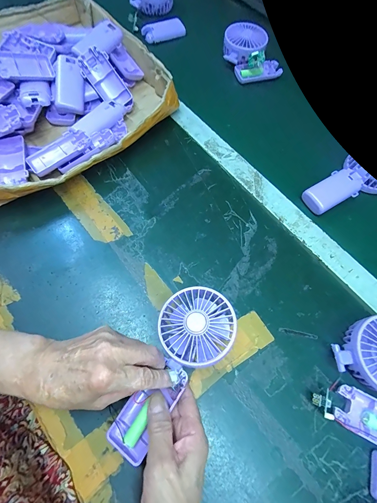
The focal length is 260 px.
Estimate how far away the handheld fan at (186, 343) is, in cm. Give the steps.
Endpoints: (223, 295), (108, 441)
Real span ~ 20.0 cm
Apparent span = sqrt((223 - 108)**2 + (441 - 295)**2) = 186 px
Distance = focal length * real span / apparent span = 260 * 20.0 / 186 = 28.0 cm
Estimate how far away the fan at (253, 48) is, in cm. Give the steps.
Endpoints: (247, 21), (247, 84)
Real span ~ 12.7 cm
Apparent span = 84 - 21 = 63 px
Distance = focal length * real span / apparent span = 260 * 12.7 / 63 = 52.4 cm
